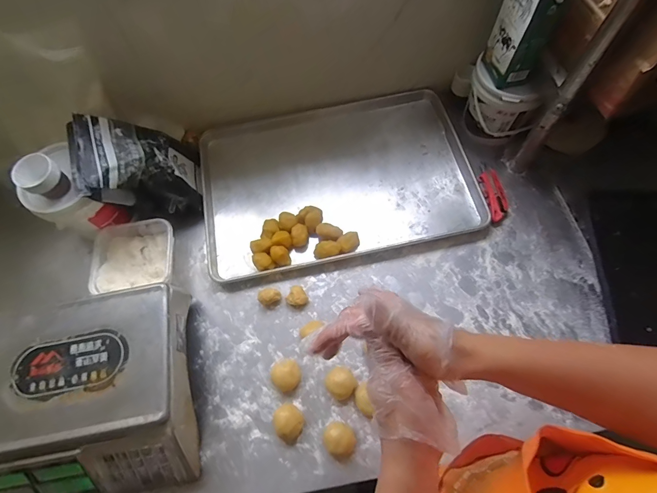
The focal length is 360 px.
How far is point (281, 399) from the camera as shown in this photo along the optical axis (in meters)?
0.658

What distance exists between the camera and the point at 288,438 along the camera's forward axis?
609mm

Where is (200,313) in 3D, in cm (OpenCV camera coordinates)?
(-26.6, 13.8, 73.7)

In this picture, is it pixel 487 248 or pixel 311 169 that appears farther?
pixel 311 169

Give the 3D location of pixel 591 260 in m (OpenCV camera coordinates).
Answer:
(0.539, 0.030, 0.728)

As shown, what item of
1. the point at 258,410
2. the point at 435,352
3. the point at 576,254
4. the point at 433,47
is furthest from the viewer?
the point at 433,47

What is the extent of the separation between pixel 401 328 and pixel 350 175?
0.592 metres

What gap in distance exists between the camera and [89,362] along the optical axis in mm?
583

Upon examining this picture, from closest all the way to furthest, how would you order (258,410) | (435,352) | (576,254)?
(435,352)
(258,410)
(576,254)

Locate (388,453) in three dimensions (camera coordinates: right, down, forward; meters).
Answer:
(0.053, 0.185, 0.317)

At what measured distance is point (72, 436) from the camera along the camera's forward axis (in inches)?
21.21

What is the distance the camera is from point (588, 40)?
0.590 metres

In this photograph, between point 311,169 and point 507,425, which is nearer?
point 507,425

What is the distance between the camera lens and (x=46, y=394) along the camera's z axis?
566mm

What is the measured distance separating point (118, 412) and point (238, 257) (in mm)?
349

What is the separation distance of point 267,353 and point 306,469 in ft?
0.686

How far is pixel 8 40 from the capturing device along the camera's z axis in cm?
58.9

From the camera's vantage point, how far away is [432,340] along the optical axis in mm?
316

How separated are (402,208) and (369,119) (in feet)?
0.860

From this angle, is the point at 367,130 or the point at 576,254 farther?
the point at 367,130

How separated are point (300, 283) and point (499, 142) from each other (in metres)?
0.590

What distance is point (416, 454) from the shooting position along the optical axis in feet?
1.008

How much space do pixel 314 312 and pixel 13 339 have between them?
0.522 meters
